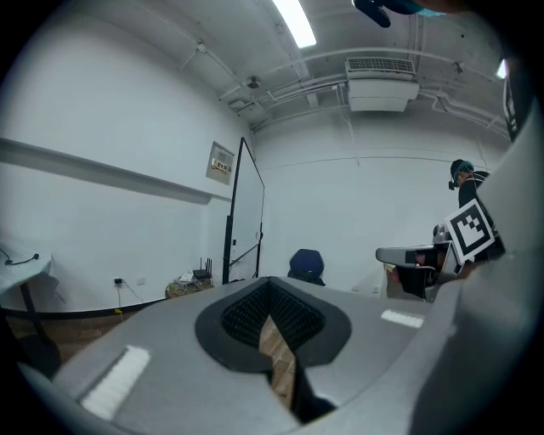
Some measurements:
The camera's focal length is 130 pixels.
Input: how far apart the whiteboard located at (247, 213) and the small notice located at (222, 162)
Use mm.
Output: The distance from the whiteboard located at (247, 213) to the small notice located at (222, 162) is 1167 millimeters.
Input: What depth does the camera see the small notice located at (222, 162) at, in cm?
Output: Along the camera's viewing axis, the small notice located at (222, 162) is 181.5 centimeters out.
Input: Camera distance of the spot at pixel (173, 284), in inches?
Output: The camera sees the spot at pixel (173, 284) at a depth of 47.6 inches.
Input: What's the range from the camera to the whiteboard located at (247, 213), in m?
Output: Seen from the camera, the whiteboard located at (247, 213) lies at a depth of 1.156 meters.
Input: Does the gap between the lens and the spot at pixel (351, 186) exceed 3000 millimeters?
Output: No.
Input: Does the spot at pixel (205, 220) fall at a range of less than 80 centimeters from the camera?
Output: No.
